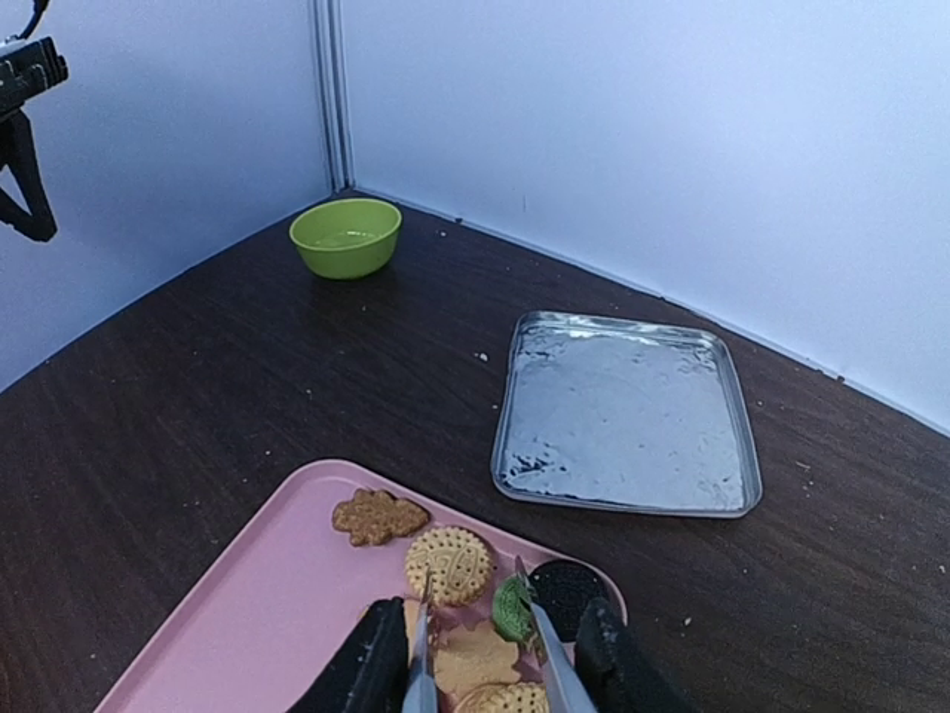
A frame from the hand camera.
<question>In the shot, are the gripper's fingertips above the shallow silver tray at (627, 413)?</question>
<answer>no</answer>
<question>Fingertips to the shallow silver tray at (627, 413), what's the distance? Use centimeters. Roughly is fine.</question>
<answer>29 centimeters</answer>
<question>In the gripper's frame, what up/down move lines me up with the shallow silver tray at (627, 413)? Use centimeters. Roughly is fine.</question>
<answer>10 centimeters down</answer>
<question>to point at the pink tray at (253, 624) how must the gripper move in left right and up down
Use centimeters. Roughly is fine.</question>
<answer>13 centimeters to the left; 14 centimeters down</answer>
